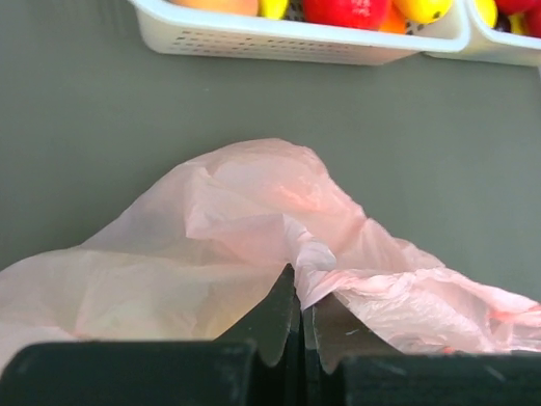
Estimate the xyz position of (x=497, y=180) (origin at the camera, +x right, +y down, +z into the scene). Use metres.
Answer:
(0.322, -0.033, 0.552)

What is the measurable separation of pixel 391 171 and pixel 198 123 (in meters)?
0.227

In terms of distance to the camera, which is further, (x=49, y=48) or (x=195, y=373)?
(x=49, y=48)

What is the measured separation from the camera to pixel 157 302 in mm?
249

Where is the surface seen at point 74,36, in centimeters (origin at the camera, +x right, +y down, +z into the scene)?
(-15.8, -13.4, 34.4)

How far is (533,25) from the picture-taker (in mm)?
525

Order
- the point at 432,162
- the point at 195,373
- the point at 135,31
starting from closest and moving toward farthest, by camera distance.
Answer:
the point at 195,373 < the point at 135,31 < the point at 432,162

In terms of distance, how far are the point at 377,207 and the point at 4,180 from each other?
339 mm

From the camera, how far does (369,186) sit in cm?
44.4

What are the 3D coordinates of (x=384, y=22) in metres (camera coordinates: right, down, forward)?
(0.108, -0.170, 0.380)

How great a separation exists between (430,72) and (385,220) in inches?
9.10

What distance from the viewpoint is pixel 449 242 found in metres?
0.482

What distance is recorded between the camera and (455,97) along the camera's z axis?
21.58 inches

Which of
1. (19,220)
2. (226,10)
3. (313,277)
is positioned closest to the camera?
(313,277)

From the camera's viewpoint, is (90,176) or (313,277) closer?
(313,277)

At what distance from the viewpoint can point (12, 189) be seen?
0.301 m

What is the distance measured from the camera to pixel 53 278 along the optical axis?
0.256 meters

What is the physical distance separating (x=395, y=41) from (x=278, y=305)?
0.333m

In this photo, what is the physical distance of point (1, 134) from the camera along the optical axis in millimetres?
306

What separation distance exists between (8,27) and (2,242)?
164mm

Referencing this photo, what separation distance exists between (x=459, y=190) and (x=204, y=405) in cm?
54.1

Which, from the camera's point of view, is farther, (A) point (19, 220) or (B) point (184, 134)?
(B) point (184, 134)

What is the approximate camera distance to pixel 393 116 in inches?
19.07
